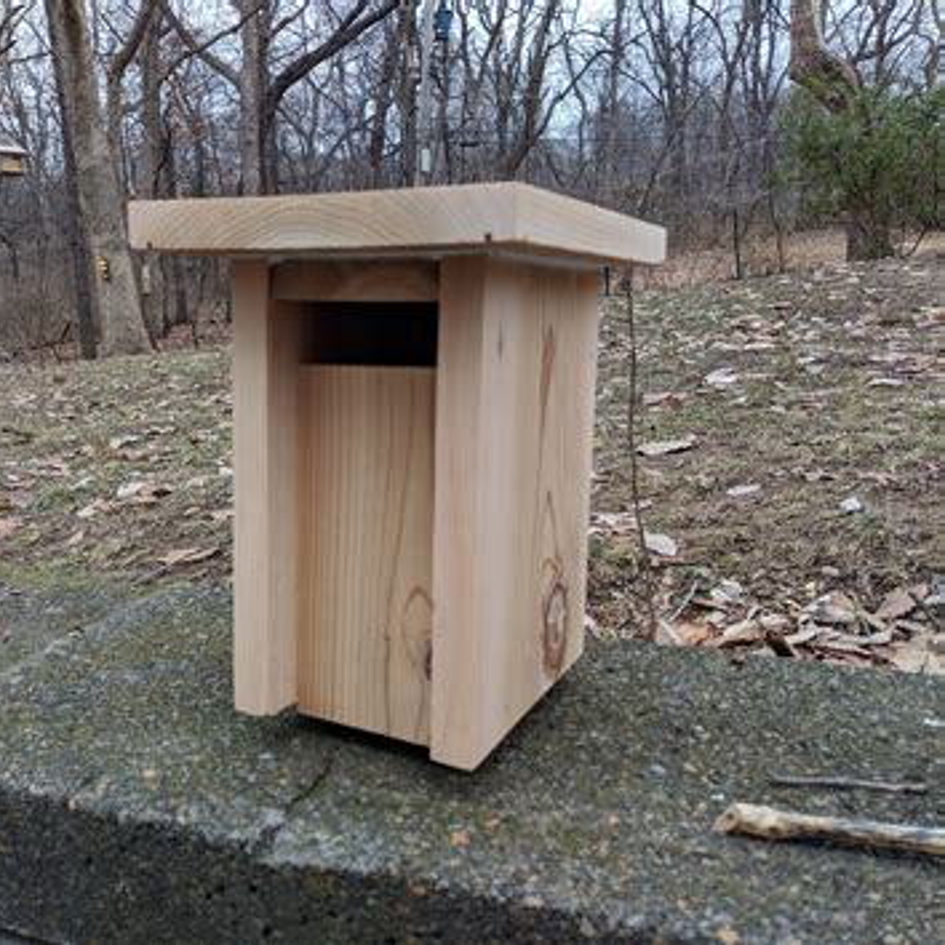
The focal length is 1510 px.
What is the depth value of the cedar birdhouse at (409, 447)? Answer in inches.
Around 26.6 inches.
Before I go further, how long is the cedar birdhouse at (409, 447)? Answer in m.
Around 0.250 meters.
